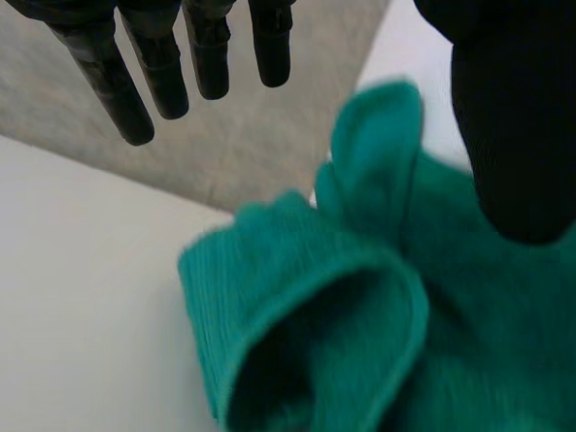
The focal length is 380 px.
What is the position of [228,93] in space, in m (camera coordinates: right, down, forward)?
(-0.079, -0.163, 0.509)

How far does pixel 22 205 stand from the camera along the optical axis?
41.3 cm

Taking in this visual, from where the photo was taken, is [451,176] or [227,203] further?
[227,203]

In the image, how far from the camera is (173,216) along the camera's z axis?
0.481 meters

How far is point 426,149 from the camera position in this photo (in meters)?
0.272

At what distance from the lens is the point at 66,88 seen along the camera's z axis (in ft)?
1.575

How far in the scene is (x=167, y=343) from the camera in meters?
0.338

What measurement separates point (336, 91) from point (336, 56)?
0.147 ft

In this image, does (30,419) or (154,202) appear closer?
(30,419)

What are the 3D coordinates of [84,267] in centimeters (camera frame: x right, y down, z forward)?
(-20.6, 5.2, 38.0)

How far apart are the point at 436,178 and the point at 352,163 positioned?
66 millimetres

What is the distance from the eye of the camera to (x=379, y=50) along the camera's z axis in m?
0.472

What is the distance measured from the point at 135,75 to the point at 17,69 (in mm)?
141

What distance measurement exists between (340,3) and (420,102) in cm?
28.1

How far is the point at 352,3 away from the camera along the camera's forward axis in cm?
49.7

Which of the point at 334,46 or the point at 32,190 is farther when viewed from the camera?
the point at 334,46

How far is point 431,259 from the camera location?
21.9cm
